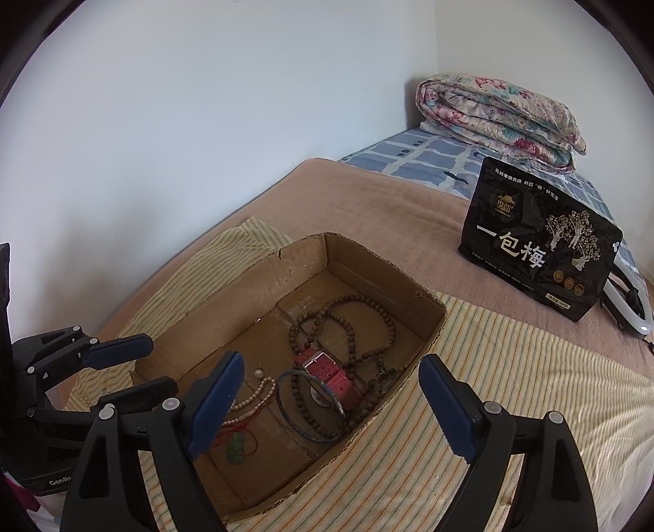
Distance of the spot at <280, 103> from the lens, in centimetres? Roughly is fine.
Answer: 41 cm
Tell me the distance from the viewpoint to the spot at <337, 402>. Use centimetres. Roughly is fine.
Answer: 16 cm
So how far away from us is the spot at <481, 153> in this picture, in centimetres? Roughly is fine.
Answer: 70 cm
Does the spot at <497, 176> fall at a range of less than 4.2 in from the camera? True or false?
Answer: False
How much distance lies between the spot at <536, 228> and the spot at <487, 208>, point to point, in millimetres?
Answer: 75 mm
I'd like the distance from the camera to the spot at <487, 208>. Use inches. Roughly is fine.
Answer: 11 in
